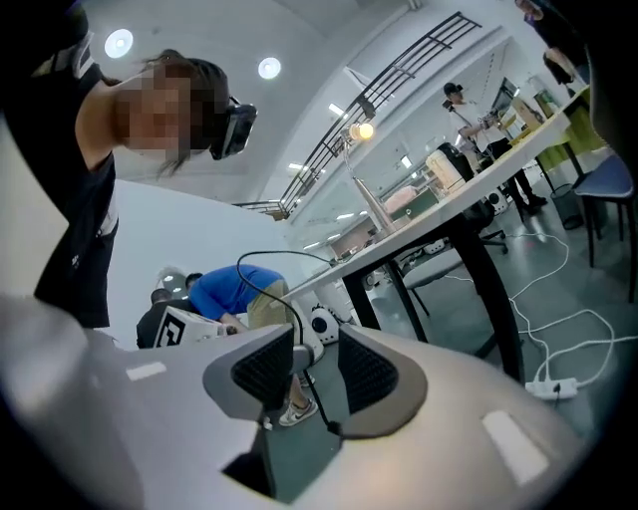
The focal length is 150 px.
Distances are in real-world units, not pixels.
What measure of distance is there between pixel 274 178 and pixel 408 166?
17.878 ft

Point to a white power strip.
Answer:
(553, 383)

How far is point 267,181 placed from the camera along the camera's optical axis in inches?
227.44

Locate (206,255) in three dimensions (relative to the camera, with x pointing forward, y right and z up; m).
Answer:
(1.643, -1.327, -0.038)

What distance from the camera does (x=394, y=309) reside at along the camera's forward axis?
4.895 ft

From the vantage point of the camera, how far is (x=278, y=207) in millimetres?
5274

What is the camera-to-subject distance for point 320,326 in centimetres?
154.0

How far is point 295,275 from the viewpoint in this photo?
2.279 meters

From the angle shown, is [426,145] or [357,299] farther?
[426,145]

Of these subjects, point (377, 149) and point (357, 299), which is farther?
point (377, 149)

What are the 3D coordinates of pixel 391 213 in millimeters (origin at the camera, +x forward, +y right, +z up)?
(628, 347, 175)

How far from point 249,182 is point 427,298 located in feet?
23.265

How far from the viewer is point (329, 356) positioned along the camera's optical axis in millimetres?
1281

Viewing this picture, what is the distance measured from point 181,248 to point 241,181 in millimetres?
5659

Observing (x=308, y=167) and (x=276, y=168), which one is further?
(x=276, y=168)

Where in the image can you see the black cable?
(318, 403)

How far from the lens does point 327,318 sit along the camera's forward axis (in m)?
1.545

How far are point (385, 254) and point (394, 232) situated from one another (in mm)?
296

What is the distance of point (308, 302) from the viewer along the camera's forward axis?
180.7 centimetres
